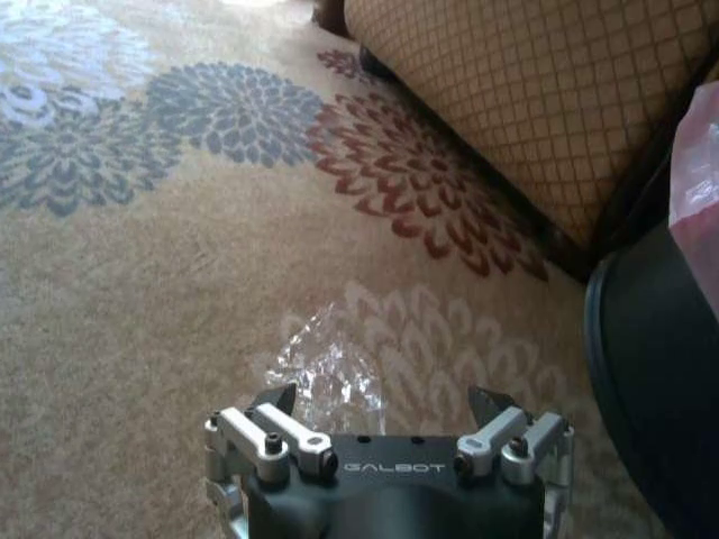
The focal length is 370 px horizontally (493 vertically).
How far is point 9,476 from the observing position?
9.77 inches

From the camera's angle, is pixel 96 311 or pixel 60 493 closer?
pixel 60 493

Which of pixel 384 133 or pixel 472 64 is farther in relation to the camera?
pixel 384 133

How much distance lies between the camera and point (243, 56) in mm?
872

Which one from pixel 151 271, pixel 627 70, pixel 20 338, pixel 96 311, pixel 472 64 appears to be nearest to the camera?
pixel 20 338

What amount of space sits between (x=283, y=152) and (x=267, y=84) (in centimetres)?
24.1

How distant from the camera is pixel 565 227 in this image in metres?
0.586

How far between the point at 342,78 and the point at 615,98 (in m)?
0.637

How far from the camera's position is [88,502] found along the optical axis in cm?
24.9

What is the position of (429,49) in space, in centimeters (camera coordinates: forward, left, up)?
(78.6, -14.1, 36.4)

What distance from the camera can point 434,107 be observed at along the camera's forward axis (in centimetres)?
81.8

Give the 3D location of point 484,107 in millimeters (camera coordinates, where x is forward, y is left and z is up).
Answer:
(678, -225, 234)

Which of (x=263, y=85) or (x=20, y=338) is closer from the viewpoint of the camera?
(x=20, y=338)

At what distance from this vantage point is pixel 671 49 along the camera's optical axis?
1.530 feet

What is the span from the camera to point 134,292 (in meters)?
0.369

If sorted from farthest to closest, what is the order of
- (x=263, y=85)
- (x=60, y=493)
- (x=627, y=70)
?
1. (x=263, y=85)
2. (x=627, y=70)
3. (x=60, y=493)

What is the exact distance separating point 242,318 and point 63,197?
0.825 feet

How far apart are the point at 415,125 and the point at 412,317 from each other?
0.533 metres

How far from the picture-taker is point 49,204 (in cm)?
41.4

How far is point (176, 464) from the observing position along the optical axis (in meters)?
0.279

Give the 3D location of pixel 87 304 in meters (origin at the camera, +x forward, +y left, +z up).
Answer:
(0.345, 0.265, -0.022)

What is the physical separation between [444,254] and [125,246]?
41.9 centimetres

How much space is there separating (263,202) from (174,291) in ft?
0.576
